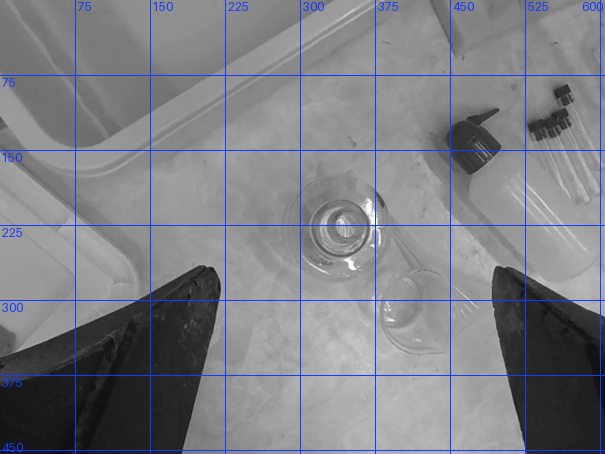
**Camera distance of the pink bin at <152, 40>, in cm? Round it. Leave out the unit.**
38

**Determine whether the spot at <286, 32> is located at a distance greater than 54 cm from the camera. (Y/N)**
N

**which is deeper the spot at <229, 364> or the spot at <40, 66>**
spot at <229, 364>

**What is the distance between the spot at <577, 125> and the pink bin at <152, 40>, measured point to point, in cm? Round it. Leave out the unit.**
37

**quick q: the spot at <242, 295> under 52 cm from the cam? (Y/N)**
Y

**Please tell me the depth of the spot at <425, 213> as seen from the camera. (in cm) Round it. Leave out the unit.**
39

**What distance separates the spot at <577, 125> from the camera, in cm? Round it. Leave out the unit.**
40

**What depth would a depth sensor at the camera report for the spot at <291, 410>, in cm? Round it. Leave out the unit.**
38

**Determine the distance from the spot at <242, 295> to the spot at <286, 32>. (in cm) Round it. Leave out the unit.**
21

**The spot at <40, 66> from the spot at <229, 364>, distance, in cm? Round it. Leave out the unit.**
24

